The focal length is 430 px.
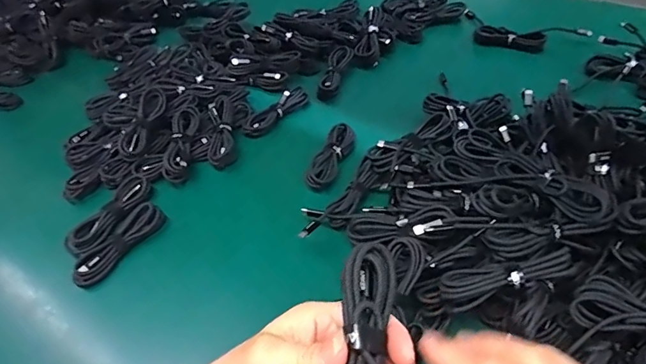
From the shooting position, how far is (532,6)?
2.516ft

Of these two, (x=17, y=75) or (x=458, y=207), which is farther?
(x=17, y=75)

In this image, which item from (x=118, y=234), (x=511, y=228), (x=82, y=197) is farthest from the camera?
(x=82, y=197)

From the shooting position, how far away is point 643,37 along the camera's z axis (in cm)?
62.2

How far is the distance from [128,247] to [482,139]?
16.59 inches

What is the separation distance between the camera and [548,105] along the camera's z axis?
1.594 ft

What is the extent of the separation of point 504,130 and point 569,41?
280mm

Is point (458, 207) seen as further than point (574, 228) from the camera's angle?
Yes

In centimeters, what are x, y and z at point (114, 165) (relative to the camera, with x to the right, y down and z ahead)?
(-27.2, -2.2, 56.0)

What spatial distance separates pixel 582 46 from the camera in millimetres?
645

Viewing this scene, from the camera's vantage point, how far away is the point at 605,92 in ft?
1.932

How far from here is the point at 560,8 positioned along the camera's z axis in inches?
28.84

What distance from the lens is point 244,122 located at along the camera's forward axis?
2.019 feet

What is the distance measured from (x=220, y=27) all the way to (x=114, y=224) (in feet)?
1.368

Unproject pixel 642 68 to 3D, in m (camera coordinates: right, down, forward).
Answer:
(0.440, -0.157, 0.591)

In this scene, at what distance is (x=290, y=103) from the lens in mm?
630

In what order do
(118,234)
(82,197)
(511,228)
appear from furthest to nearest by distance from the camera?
(82,197) > (118,234) > (511,228)

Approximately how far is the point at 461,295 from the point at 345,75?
0.437 m

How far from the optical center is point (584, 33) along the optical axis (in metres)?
0.667

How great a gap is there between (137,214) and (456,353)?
1.348 ft

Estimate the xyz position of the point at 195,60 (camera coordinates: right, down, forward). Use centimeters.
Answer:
(-21.6, -20.4, 72.6)

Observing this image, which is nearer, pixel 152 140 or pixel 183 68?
pixel 152 140

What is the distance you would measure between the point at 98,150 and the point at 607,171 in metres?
0.610
